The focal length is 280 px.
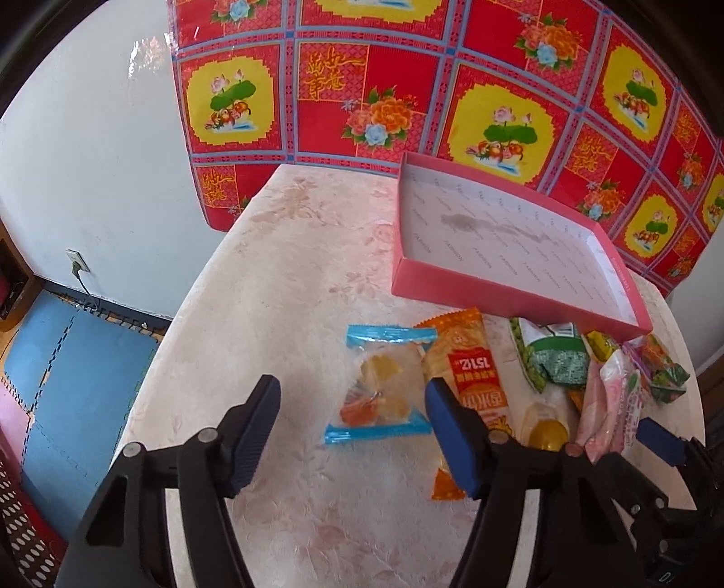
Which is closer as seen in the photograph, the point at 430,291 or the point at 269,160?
the point at 430,291

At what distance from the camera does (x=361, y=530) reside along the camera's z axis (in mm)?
96

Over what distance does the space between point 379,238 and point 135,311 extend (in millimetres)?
843

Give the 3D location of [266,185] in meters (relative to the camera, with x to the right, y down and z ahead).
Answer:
(-0.085, -0.125, 0.251)

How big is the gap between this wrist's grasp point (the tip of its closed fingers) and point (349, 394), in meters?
0.009

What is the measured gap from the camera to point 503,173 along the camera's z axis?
247 mm

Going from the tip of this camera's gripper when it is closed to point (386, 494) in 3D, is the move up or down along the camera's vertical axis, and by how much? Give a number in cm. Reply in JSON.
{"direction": "down", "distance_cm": 5.2}

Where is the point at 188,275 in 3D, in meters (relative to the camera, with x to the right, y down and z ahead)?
(-0.325, -0.067, 0.483)

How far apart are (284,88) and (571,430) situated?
378 mm

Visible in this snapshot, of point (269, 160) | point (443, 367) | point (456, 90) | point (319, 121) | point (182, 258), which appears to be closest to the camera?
point (443, 367)

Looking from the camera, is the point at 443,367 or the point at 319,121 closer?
the point at 443,367

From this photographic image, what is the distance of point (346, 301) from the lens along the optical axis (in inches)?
6.73

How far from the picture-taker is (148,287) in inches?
21.61

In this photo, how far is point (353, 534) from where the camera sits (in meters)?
0.09

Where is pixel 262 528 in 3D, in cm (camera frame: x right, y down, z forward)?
(-4.0, 9.9, 9.1)

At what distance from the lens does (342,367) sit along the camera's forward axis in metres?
0.14

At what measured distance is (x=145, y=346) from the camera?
0.72m

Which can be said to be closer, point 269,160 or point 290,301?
point 290,301

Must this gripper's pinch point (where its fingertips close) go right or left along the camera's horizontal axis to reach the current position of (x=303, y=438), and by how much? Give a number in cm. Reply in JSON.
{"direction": "left", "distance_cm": 2.2}

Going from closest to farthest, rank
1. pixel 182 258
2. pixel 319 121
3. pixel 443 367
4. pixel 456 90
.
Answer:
1. pixel 443 367
2. pixel 456 90
3. pixel 319 121
4. pixel 182 258

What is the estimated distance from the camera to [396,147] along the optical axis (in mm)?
253

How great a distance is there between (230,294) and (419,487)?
0.15m

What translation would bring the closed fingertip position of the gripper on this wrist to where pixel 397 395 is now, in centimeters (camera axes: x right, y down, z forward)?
(2.0, 0.3, -1.5)

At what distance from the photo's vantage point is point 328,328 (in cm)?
15.8

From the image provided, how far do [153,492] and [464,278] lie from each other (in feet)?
0.57

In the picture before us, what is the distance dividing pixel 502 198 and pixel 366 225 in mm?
177

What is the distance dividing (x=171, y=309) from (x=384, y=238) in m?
0.64
